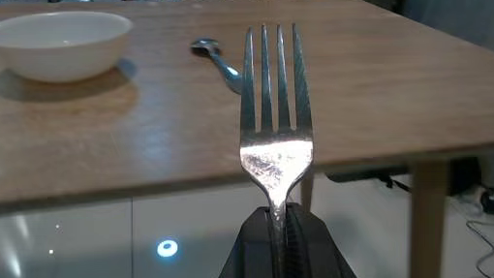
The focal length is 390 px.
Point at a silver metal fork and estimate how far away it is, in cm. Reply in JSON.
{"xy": [275, 152], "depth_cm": 11.8}
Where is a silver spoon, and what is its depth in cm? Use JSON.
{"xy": [206, 46], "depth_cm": 46.8}
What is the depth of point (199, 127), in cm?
31.9
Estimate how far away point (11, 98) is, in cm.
36.0
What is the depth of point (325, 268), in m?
0.078
